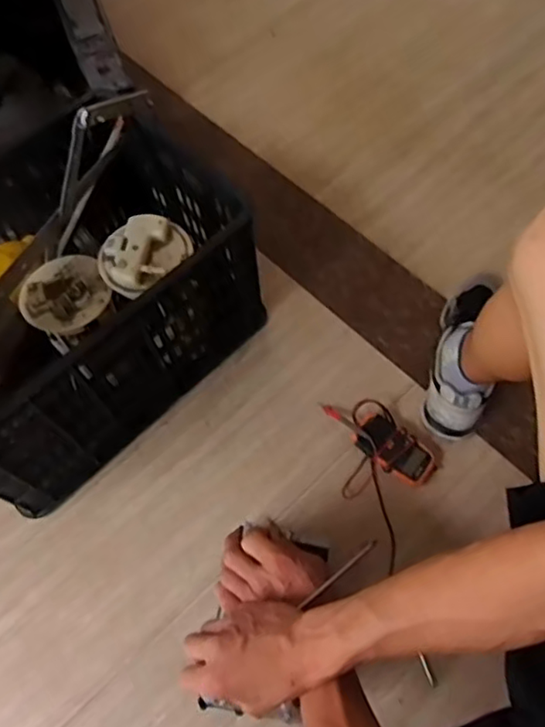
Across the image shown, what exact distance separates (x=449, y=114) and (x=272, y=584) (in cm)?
96.5

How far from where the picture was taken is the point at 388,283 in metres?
1.029

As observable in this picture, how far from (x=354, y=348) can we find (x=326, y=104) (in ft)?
1.836

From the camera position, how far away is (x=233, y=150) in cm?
112.2

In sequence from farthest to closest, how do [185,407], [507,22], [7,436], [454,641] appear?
[507,22], [185,407], [7,436], [454,641]

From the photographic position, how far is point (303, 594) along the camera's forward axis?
0.608 metres

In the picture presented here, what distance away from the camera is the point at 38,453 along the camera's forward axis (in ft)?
2.646

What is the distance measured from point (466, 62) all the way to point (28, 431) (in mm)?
1086

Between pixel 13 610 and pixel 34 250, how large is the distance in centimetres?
48.6

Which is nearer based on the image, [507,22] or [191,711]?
[191,711]

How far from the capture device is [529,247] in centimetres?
48.6

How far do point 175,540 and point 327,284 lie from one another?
1.555 ft

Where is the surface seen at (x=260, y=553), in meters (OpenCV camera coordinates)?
(-0.012, 0.192, 0.632)

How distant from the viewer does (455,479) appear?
0.866 metres

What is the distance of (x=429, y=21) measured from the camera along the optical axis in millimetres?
1289

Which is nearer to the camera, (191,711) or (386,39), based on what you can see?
(191,711)

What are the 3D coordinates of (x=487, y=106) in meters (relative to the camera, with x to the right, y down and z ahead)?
(0.417, -0.499, 1.171)

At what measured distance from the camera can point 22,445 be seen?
0.762 meters

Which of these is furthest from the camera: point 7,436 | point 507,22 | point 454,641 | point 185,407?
point 507,22

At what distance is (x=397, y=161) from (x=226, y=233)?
0.514 metres

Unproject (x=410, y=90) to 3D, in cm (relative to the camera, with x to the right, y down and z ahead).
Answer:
(28.0, -55.4, 122.7)

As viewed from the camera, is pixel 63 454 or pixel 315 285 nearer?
pixel 63 454

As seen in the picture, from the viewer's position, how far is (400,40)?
1281mm
